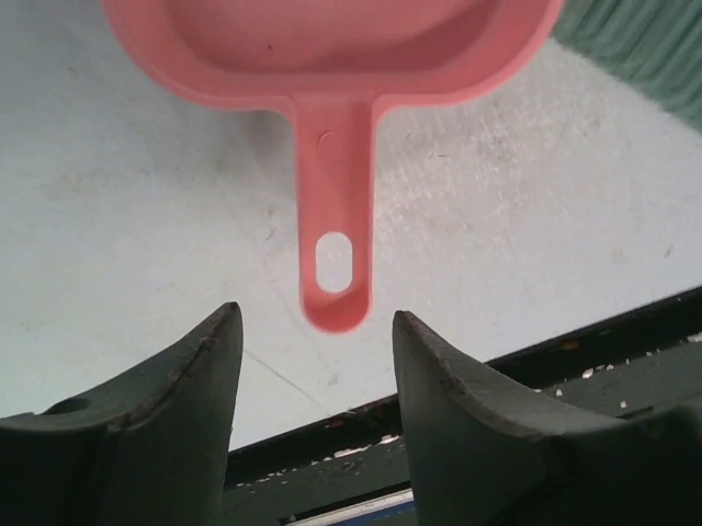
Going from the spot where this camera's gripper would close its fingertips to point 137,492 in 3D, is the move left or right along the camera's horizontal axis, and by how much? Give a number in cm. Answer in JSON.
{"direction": "left", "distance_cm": 1.8}

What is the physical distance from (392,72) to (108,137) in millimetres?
113

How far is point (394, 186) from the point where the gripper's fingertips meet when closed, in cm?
7.6

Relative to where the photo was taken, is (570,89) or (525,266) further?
(525,266)

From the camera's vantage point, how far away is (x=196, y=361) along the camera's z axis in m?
0.096

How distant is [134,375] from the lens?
0.089 meters

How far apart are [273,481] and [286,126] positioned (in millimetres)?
210

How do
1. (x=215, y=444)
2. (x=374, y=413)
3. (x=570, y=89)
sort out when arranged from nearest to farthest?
(x=215, y=444), (x=570, y=89), (x=374, y=413)

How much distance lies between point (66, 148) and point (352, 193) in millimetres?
117

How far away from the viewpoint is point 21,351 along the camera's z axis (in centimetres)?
22.4

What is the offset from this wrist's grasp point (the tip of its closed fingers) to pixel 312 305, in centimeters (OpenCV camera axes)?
(-0.3, -0.3, 2.6)

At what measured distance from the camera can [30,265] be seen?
7.99 inches

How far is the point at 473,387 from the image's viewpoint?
0.296ft

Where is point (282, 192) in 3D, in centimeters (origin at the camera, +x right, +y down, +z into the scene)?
(-2.9, -2.9, 19.5)

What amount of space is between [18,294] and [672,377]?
1.083ft

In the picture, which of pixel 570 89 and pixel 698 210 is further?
pixel 698 210

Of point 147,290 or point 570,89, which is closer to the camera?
point 570,89

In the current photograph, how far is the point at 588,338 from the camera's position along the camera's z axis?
0.807 feet

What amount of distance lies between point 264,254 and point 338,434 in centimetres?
12.2

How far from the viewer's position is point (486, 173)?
0.649ft

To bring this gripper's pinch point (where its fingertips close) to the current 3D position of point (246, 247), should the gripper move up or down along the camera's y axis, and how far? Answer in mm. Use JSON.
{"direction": "up", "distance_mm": 25}

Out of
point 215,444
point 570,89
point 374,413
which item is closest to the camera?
point 215,444

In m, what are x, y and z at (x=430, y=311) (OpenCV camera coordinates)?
(0.038, 0.023, 0.229)

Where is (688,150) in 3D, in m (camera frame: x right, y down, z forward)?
(0.137, -0.046, 0.200)

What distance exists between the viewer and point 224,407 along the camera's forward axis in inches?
5.01

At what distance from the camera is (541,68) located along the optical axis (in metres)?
0.180

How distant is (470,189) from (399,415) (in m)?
0.112
